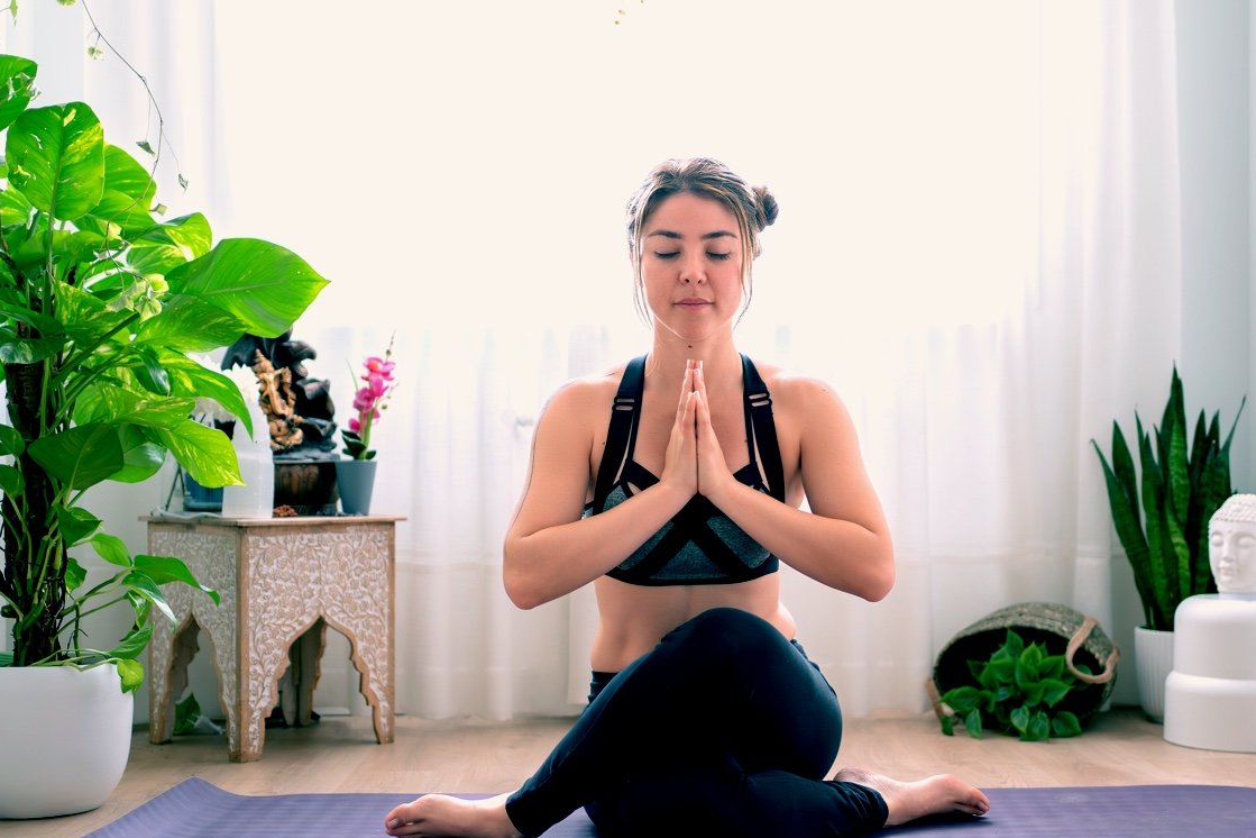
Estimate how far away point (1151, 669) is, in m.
3.293
